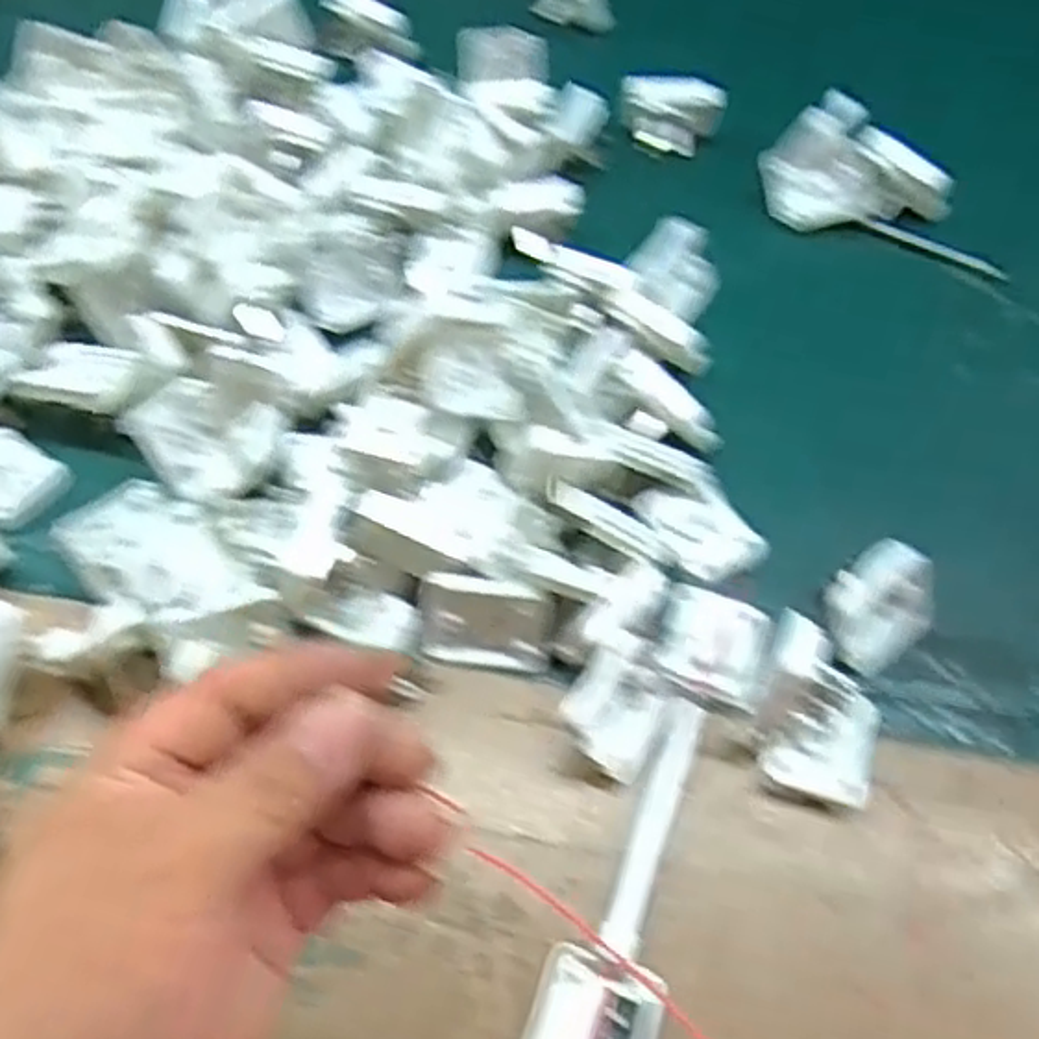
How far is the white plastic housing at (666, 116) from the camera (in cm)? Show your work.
Edge pixels: (618, 102), (727, 102)
True span ≈ 6.4 cm
Span in the image = 727 - 618 = 109 px
Focal length ≈ 1100 px
Distance = focal length × true span / span in the image = 1100 × 6.4 / 109 = 64.6 cm
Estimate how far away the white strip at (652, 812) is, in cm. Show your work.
Edge pixels: (689, 699), (615, 950)
True span ≈ 10.0 cm
Span in the image = √((689 - 615)² + (950 - 699)²) = 262 px
Distance = focal length × true span / span in the image = 1100 × 10.0 / 262 = 42.0 cm
